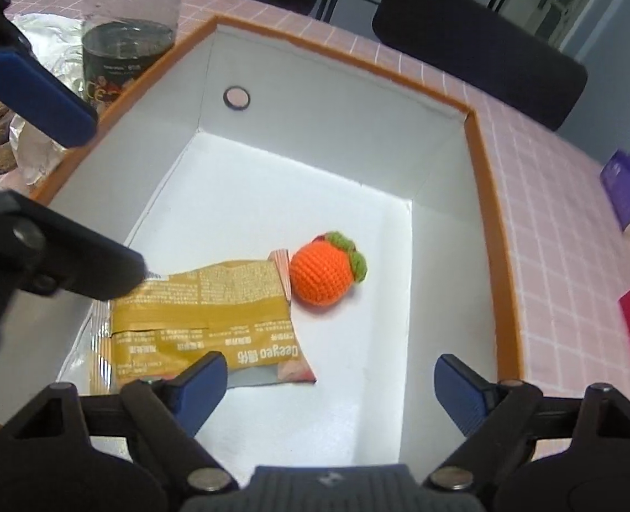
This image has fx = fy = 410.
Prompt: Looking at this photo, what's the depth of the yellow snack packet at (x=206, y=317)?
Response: 22.8 centimetres

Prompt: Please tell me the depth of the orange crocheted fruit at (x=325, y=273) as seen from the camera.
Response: 26.1 centimetres

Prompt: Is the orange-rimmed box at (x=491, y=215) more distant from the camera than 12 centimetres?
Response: Yes

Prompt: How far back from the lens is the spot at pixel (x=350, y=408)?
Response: 24.8 centimetres

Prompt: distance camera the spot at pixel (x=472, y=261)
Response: 23.1 centimetres

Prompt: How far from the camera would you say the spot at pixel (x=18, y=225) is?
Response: 6.6 centimetres

